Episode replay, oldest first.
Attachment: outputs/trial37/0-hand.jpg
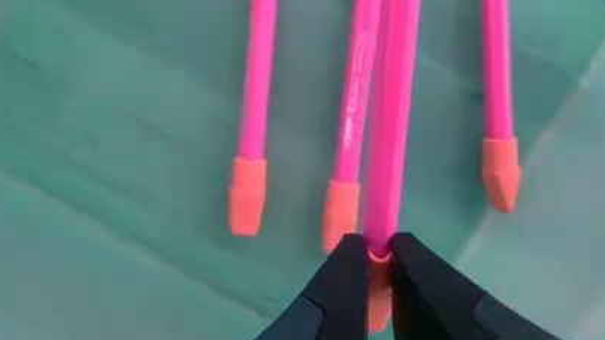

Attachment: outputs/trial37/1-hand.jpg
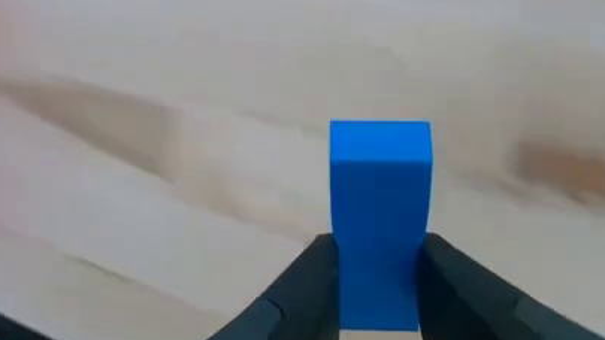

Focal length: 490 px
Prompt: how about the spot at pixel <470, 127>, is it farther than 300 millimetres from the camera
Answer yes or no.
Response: No.

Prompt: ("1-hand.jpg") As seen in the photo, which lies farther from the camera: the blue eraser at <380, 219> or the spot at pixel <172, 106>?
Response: The spot at pixel <172, 106>.

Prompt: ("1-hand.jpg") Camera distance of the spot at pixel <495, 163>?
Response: 149 millimetres.

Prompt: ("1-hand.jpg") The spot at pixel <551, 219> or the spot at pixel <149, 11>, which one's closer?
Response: The spot at pixel <551, 219>.

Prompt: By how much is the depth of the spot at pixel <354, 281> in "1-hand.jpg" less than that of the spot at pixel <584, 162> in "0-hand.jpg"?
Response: 51 millimetres.

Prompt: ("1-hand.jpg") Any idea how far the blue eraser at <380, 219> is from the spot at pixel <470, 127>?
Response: 67 millimetres.

